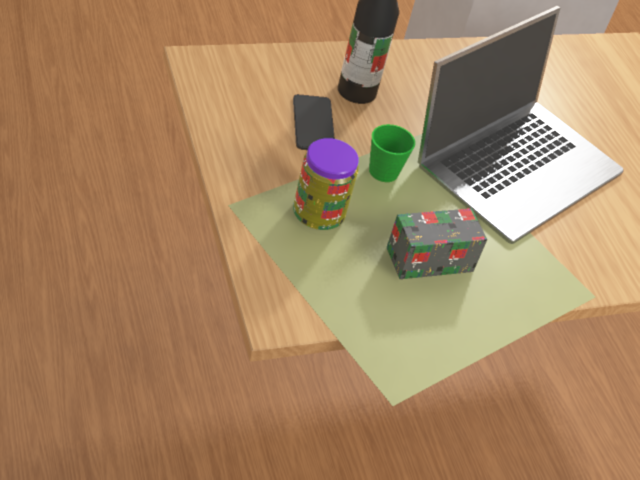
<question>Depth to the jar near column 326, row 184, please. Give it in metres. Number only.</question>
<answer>1.58</answer>
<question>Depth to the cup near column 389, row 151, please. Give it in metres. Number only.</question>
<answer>1.78</answer>
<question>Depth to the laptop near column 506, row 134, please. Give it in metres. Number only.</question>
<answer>1.89</answer>
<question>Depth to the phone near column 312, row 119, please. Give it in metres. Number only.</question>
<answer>1.83</answer>
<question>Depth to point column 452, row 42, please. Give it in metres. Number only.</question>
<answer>2.09</answer>
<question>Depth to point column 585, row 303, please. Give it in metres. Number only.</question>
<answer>1.65</answer>
